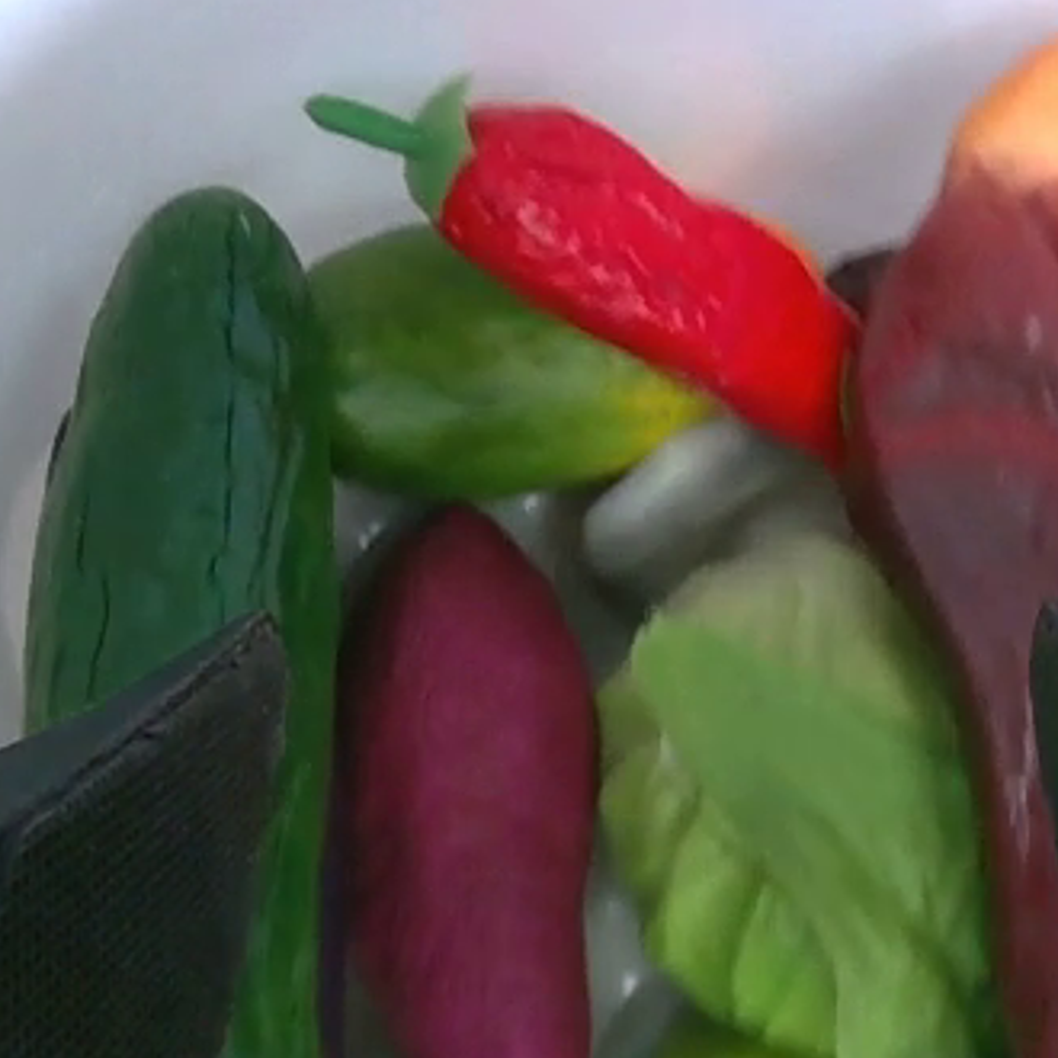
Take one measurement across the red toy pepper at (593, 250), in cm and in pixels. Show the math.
Physical span ≈ 2.8 cm
Edges: (557, 311), (648, 160)
Span in the image = √((648 - 557)² + (311 - 160)²) = 176 px
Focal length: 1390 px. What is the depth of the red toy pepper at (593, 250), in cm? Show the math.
Distance from the camera = focal length · physical span / span in the image = 1390 · 2.8 / 176 = 22.1 cm
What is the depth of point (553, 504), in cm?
28.0
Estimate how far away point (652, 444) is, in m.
0.26
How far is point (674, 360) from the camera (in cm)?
22.7
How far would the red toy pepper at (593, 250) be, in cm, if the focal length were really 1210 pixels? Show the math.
Distance from the camera = focal length · physical span / span in the image = 1210 · 2.8 / 176 = 19.2 cm
